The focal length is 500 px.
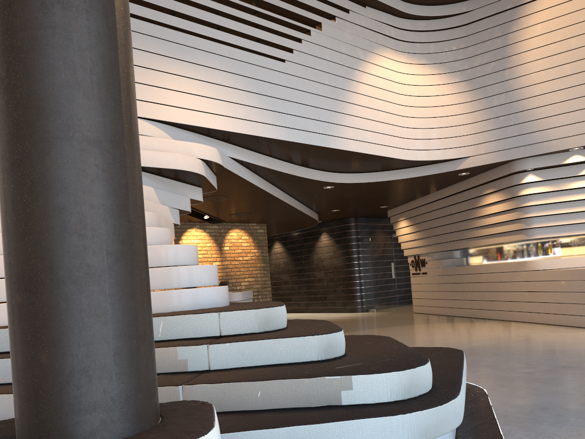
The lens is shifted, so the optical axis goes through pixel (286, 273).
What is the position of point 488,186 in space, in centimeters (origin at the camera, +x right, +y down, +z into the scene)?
(361, -156, 902)

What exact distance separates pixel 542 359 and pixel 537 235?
366 cm

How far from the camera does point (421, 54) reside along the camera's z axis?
331 inches

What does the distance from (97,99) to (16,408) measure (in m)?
0.82

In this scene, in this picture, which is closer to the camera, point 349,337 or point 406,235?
point 349,337

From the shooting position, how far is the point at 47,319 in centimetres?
124

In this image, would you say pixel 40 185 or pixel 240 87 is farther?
pixel 240 87

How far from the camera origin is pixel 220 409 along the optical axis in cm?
277

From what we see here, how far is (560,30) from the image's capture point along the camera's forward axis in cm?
751

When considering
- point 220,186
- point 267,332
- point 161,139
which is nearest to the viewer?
point 267,332

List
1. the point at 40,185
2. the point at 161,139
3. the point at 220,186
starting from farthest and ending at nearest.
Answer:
the point at 220,186
the point at 161,139
the point at 40,185

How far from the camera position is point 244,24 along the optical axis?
619 cm

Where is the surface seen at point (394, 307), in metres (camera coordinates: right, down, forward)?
(2.90, 0.91, 13.57)

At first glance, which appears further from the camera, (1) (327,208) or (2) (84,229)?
(1) (327,208)

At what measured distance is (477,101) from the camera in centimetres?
824

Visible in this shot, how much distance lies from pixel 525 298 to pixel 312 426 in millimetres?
7561

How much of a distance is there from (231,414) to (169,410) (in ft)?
4.14

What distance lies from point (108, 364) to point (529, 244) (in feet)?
30.2

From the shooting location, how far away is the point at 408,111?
8292 millimetres

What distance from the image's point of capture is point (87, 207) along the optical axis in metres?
1.27

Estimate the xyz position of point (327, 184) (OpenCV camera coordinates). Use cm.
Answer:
(72, -158, 889)

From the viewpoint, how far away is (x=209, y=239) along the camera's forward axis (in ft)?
37.9

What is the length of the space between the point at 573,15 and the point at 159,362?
789 centimetres
